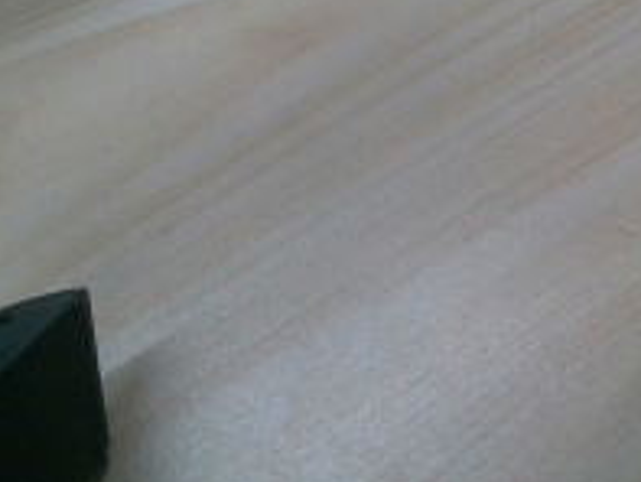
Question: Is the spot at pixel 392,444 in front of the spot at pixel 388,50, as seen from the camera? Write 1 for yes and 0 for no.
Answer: 1

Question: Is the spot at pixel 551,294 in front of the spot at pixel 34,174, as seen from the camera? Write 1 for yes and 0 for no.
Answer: 1

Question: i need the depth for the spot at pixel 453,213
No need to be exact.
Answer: 15 centimetres.

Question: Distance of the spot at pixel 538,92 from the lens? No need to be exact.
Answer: 16 centimetres.

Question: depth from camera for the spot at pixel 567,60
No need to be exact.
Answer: 17 centimetres.

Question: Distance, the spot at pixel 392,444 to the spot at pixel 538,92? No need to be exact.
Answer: 9 centimetres.

